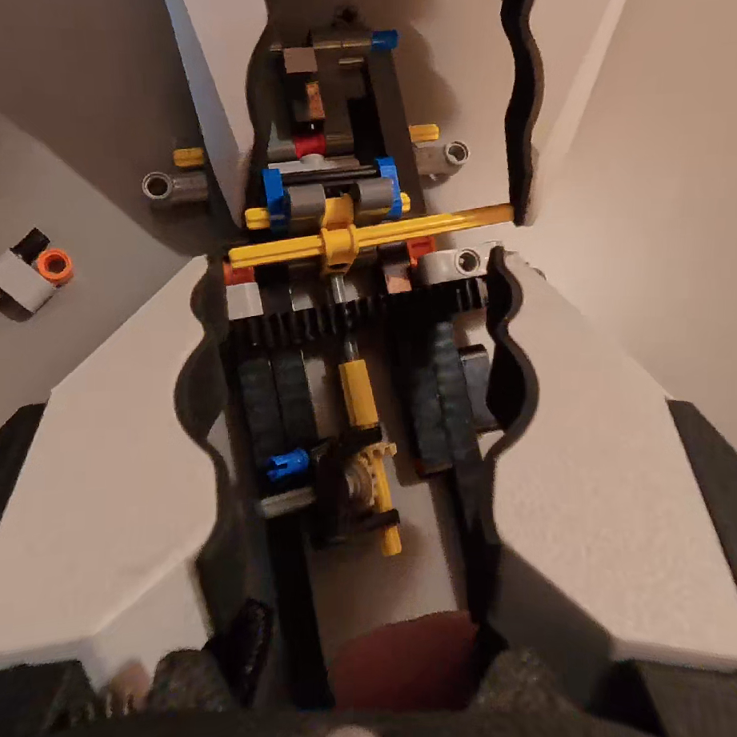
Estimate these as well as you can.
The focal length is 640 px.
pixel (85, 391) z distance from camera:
0.092 meters
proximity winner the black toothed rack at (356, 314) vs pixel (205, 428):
Pixel (205, 428)
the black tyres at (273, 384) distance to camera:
0.157 meters
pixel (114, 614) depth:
0.065 meters
